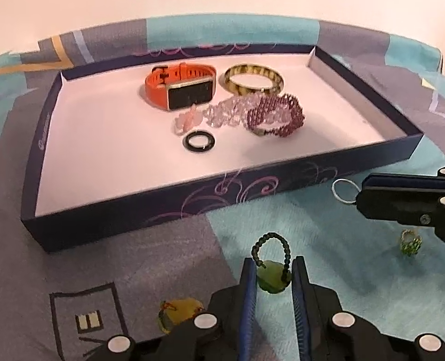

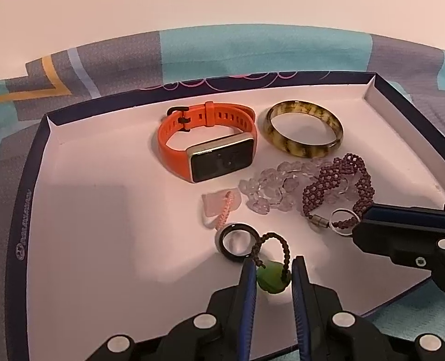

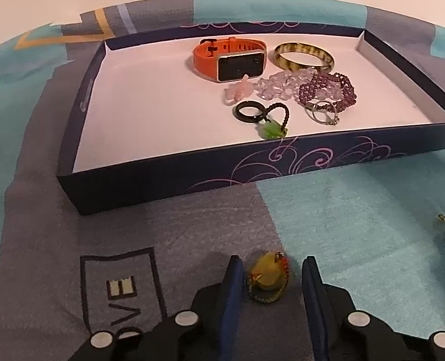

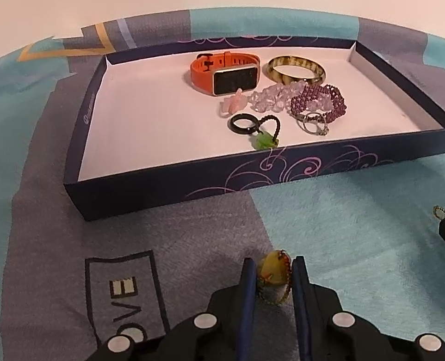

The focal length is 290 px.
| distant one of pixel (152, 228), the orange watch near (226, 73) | The orange watch near (226, 73) |
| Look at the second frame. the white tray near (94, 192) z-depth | 16.9 cm |
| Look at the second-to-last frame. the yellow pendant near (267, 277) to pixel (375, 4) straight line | 44.7 cm |
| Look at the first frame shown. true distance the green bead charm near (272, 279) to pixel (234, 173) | 5.9 cm |
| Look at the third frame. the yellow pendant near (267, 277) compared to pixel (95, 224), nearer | The yellow pendant near (267, 277) |
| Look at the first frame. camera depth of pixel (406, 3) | 38.0 cm |
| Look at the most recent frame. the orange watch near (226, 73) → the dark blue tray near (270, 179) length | 11.1 cm |
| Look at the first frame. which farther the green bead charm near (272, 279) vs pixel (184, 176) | Pixel (184, 176) |
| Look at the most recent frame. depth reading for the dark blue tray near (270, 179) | 17.0 cm |
